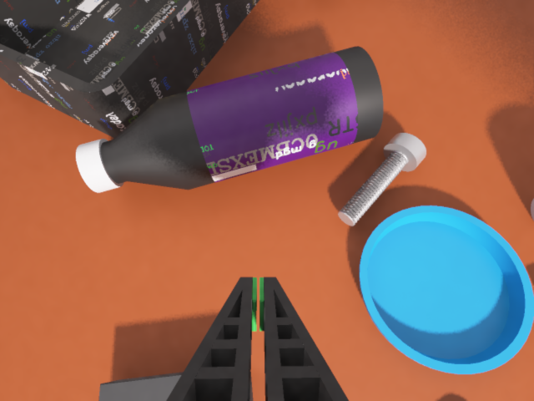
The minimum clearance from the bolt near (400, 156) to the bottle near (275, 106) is 0.9 centimetres.
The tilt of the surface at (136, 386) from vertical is 90°.
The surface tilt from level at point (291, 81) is 2°.
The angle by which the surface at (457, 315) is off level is 0°.
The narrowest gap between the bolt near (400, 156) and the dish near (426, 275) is 0.9 centimetres.
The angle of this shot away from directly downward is 24°.
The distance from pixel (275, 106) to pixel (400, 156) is 8.4 centimetres.
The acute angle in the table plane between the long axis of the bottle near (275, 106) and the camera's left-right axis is 16°.
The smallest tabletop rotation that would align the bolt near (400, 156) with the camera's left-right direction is 47°.
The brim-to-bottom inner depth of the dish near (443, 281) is 1.0 centimetres.
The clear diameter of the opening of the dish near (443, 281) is 7.7 centimetres.
